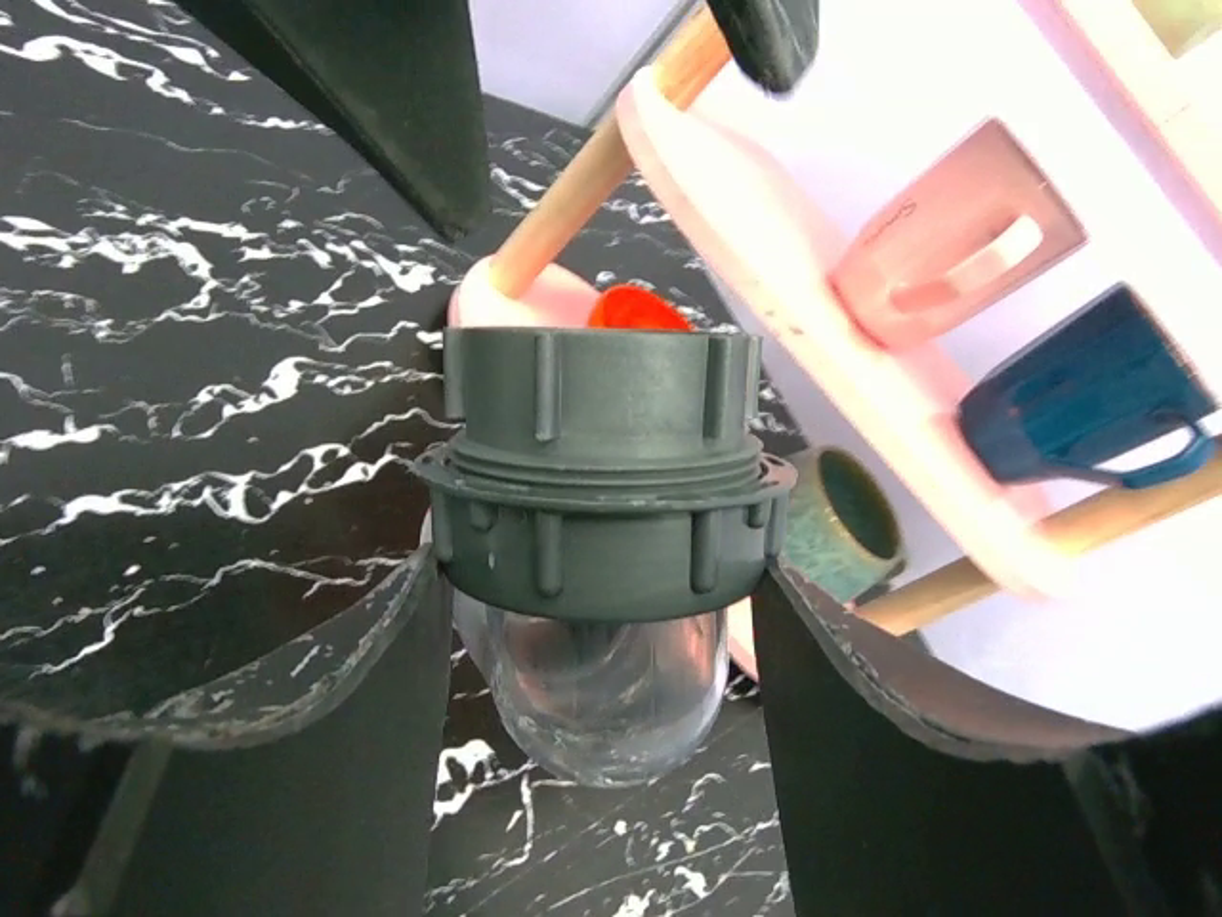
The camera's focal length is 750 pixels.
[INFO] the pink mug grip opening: 8 cm
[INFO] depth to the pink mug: 36 cm
